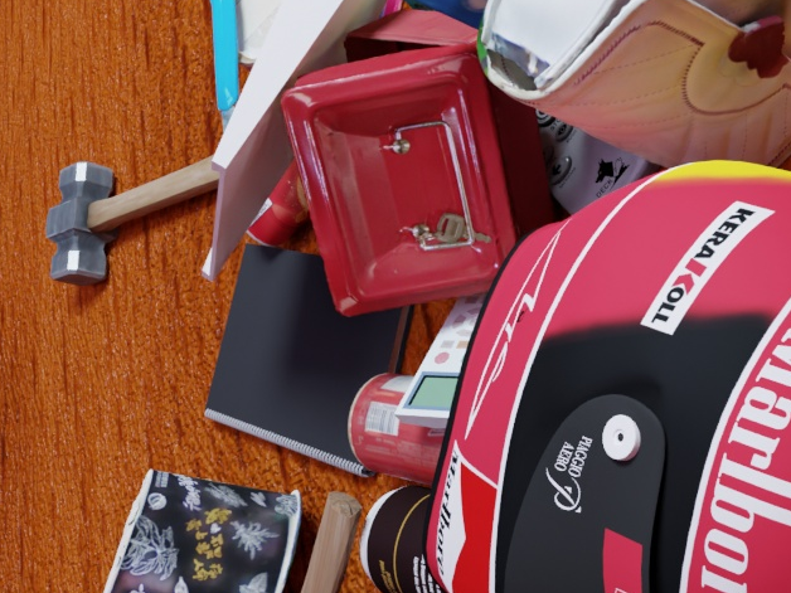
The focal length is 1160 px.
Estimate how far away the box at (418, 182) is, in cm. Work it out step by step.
Edges: (381, 20), (459, 298)
Actual size ≈ 18.7 cm
Size in the image = √((459 − 381)² + (298 − 20)²) = 289 px
Depth = focal length × actual size ÷ size in the image = 1160 × 18.7 ÷ 289 = 75.1 cm
